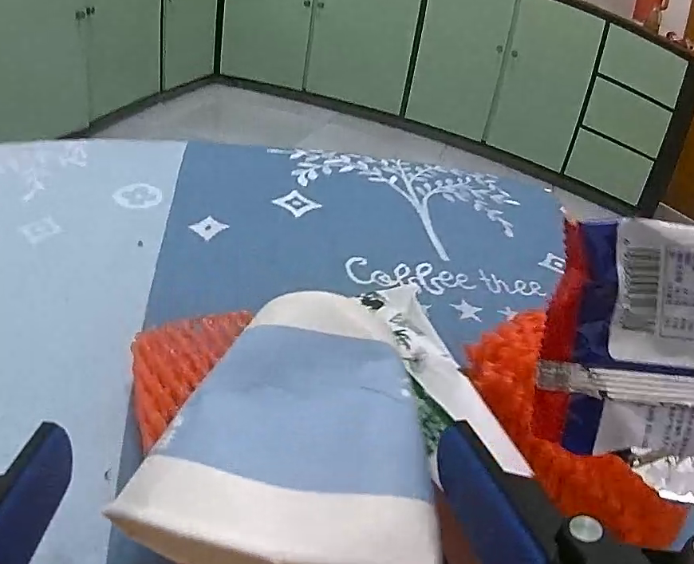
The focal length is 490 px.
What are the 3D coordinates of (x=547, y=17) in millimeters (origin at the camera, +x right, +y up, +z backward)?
(815, 1000, -1578)

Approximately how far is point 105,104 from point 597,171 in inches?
76.52

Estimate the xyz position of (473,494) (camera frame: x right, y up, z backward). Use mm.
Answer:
(28, -43, -93)

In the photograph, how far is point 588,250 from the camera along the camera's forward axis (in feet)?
0.426

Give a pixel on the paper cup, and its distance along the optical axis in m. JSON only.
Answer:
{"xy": [291, 444], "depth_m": 0.104}

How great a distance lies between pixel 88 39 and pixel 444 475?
1.729 metres

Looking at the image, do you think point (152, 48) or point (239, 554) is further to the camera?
point (152, 48)

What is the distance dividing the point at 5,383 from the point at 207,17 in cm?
221.4

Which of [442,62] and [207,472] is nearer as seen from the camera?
[207,472]

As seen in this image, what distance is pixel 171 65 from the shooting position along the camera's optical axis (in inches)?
72.14

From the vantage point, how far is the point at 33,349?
18.3 cm

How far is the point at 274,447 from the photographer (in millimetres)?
104

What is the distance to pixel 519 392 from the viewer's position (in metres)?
0.168

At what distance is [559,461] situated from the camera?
155 mm

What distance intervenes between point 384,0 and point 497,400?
6.514 feet

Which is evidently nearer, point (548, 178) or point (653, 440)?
point (653, 440)

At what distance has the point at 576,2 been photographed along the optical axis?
59.23 inches

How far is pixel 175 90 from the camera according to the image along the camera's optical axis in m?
1.935
